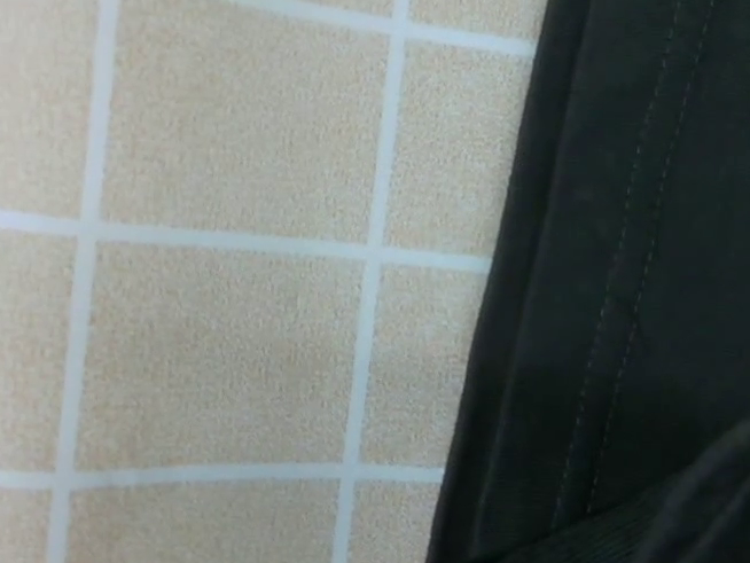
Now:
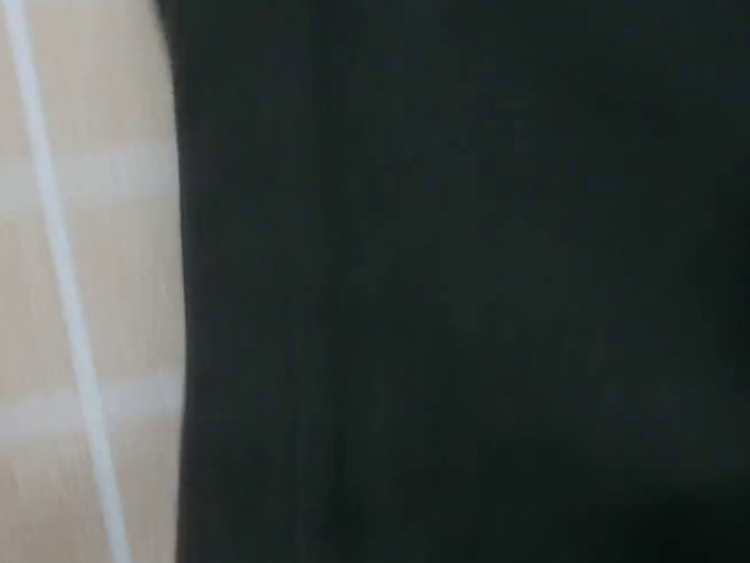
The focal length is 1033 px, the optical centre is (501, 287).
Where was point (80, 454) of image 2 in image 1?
[353, 298]
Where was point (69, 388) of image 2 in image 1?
[360, 239]
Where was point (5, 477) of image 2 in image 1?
[288, 297]
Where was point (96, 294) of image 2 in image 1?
[404, 167]
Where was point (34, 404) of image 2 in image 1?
[329, 244]
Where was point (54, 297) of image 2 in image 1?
[369, 159]
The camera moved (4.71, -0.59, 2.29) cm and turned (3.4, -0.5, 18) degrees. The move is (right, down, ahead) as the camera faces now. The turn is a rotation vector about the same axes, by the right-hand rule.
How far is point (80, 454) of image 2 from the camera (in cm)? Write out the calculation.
Match in image 1: (353, 298)
Lens distortion: small
Without the rotation = (353, 298) rotated by (-3.4, 0.5, -18) degrees = (382, 402)
Disparity in x = 382 - 80 = 302 px
Pixels from centre = 382 - 501 = -119 px
Depth = (focal length * move right - pixels from centre * move ahead) / disparity = (1033 * 4.71 - (-119) * 2.29) / 302 = (4865.43 - (-272.51)) / 302 = 5137.94 / 302 = 17.0 cm
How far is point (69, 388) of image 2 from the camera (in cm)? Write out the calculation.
Match in image 1: (360, 239)
Lens distortion: small
Without the rotation = (360, 239) rotated by (-3.4, 0.5, -18) degrees = (371, 344)
Disparity in x = 371 - 69 = 302 px
Pixels from centre = 371 - 501 = -130 px
Depth = (focal length * move right - pixels from centre * move ahead) / disparity = (1033 * 4.71 - (-130) * 2.29) / 302 = (4865.43 - (-297.7)) / 302 = 5163.13 / 302 = 17.1 cm
